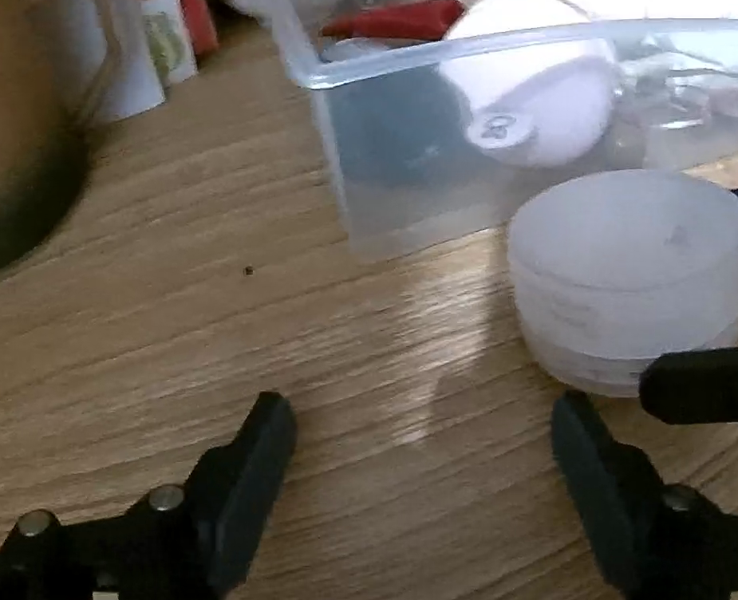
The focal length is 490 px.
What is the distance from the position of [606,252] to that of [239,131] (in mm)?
160

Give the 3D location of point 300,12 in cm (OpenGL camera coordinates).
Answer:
(-3.9, 14.8, -22.3)

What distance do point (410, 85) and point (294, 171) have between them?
9.1cm

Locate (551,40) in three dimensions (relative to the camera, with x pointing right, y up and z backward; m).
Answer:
(0.040, 0.059, -0.095)

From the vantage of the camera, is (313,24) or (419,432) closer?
(419,432)

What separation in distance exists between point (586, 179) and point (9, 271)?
217 millimetres

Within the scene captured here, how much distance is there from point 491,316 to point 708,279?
0.066 m

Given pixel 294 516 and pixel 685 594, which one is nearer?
pixel 685 594

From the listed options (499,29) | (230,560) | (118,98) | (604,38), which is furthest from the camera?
(118,98)

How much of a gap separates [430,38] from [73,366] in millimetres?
170

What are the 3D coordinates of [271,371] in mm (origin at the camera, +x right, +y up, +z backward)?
(-28, -20, -136)

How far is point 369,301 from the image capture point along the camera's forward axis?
0.147m

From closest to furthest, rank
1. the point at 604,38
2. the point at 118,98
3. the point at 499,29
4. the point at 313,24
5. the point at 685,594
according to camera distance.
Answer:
the point at 685,594 < the point at 604,38 < the point at 499,29 < the point at 118,98 < the point at 313,24

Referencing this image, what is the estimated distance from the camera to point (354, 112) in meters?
0.101

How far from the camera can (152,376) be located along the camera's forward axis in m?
0.138

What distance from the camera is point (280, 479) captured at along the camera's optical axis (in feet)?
0.345

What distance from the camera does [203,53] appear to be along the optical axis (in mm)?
224

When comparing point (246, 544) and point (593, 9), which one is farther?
point (593, 9)

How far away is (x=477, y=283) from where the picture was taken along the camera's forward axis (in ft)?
0.483

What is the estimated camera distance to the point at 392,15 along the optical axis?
162 mm

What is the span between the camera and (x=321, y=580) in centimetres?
10.4

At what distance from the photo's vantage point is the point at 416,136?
0.374 ft

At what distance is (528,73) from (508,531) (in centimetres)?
11.1
